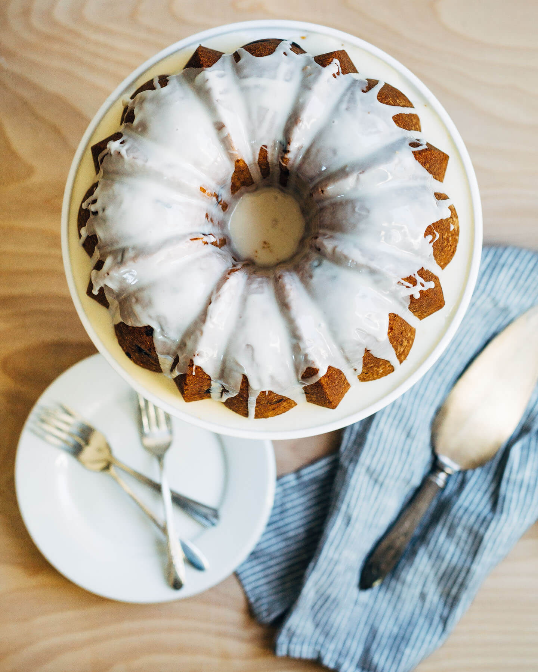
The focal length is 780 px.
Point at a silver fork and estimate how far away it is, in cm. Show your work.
Position in the image: (159, 448)
Edge pixels: (150, 401), (178, 588)
Span in the image = √((178 − 150)² + (588 − 401)²) = 189 px
True span ≈ 16.3 cm
Depth = focal length × true span / span in the image = 780 × 16.3 / 189 = 67.3 cm
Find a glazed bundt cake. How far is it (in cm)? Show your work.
Position in the image: (333, 254)
Edge pixels: (94, 160), (441, 292)
Span in the image = √((441 − 94)² + (292 − 160)²) = 371 px
True span ≈ 22.6 cm
Depth = focal length × true span / span in the image = 780 × 22.6 / 371 = 47.5 cm
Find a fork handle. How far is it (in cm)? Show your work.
Position in the image: (171, 535)
Edge pixels: (161, 456), (178, 589)
Span in the image = √((178 − 161)² + (589 − 456)²) = 134 px
True span ≈ 11.4 cm
Depth = focal length × true span / span in the image = 780 × 11.4 / 134 = 66.4 cm
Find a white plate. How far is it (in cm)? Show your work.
Position in the image: (448, 278)
Edge pixels: (122, 376), (442, 107)
Span in the image = √((442 − 122)² + (376 − 107)²) = 418 px
True span ≈ 27.1 cm
Depth = focal length × true span / span in the image = 780 × 27.1 / 418 = 50.6 cm
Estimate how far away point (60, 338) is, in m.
0.700
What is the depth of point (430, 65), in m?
0.667
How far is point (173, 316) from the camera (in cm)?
47.5
